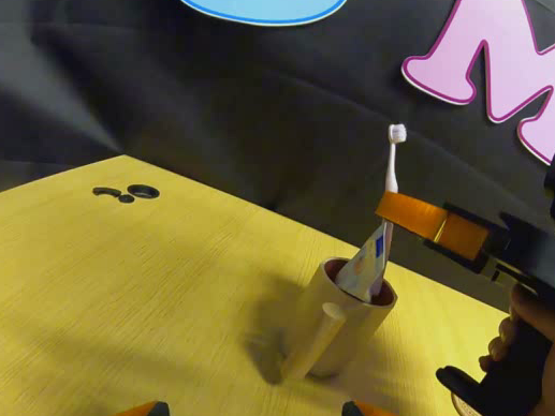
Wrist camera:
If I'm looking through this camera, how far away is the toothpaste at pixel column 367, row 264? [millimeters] 245 millimeters
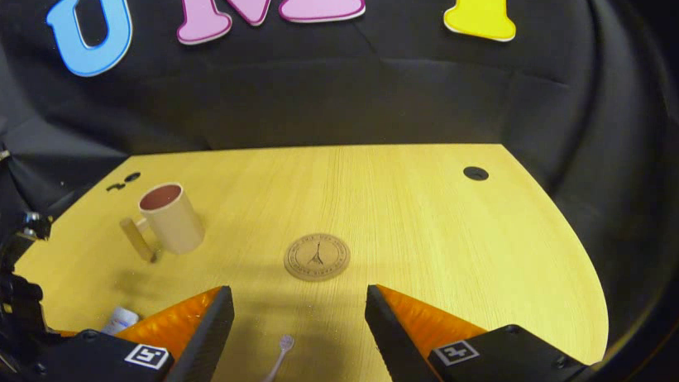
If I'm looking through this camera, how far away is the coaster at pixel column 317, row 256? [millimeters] 343 millimeters
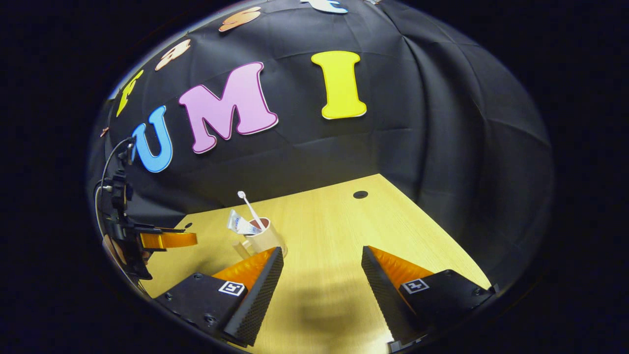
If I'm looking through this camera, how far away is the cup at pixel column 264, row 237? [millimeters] 305 millimeters
